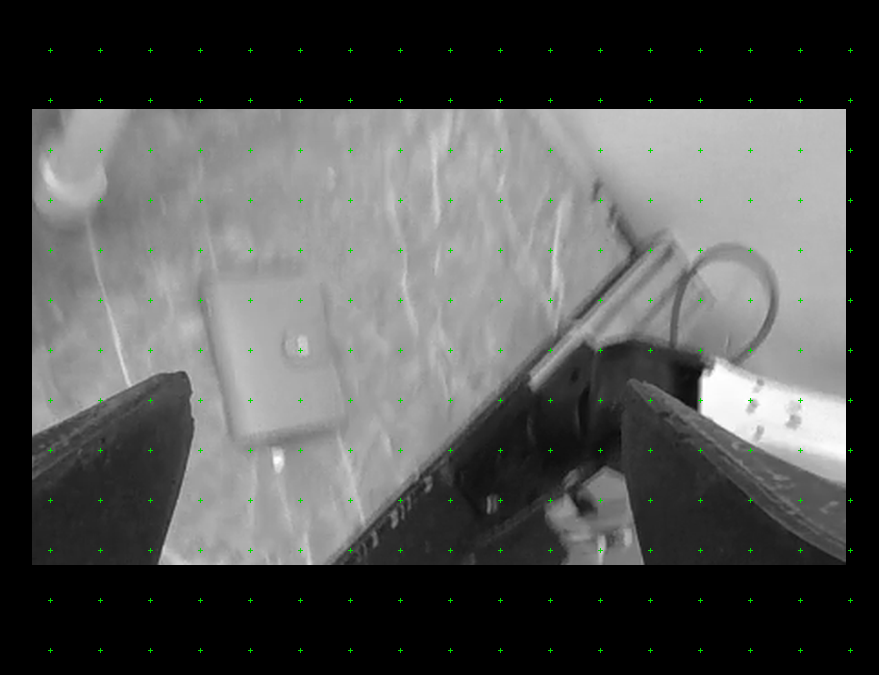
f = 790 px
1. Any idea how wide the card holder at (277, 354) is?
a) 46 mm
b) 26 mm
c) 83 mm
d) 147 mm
c
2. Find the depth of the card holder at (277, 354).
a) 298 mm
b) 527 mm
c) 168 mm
b
